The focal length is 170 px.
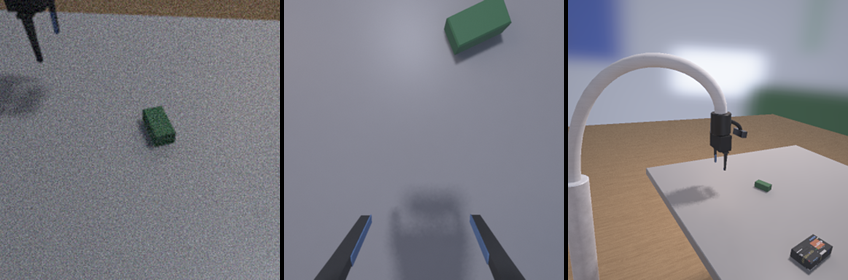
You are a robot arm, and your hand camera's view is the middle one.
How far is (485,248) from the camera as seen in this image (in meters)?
0.085

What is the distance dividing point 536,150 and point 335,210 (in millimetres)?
253

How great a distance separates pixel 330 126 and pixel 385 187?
0.093 metres

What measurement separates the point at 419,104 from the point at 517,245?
219 mm

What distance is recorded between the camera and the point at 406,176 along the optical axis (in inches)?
7.83

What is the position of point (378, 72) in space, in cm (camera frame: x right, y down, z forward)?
(-5.0, -7.4, 18.2)

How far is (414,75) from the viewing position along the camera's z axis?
18.3 centimetres

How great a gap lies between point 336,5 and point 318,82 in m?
0.081

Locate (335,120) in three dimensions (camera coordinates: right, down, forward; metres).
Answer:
(-0.099, -0.022, 0.189)

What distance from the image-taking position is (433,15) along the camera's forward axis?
17.5cm

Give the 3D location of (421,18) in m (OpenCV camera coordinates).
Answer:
(-0.003, -0.128, 0.176)

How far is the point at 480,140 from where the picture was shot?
19.4cm

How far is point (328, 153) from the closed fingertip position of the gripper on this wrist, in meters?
0.140

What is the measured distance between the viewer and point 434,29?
17.7cm

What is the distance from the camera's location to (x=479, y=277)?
219 millimetres

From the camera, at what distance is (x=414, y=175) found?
199 millimetres

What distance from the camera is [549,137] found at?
19.5cm

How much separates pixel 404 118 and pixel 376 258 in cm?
18.0

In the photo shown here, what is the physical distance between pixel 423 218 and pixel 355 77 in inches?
7.20
